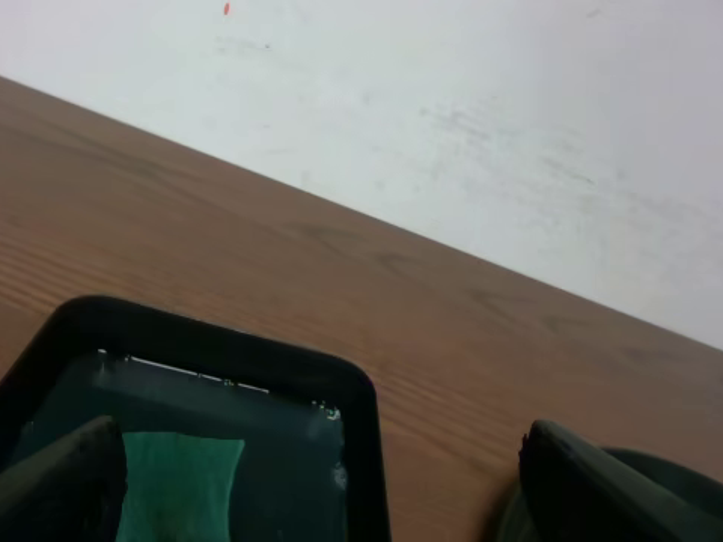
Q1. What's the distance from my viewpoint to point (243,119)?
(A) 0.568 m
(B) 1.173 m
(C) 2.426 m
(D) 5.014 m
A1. A

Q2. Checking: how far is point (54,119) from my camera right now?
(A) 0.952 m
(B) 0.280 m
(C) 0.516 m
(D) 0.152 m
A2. C

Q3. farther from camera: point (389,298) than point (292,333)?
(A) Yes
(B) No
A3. A

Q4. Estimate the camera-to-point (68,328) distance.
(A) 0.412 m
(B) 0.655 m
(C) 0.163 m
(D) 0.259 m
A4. D

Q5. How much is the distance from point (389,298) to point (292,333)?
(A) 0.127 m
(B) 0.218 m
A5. A

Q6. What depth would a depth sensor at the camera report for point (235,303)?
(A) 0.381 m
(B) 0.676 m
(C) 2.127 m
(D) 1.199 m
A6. A

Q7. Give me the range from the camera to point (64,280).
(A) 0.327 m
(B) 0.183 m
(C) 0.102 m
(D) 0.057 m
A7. A

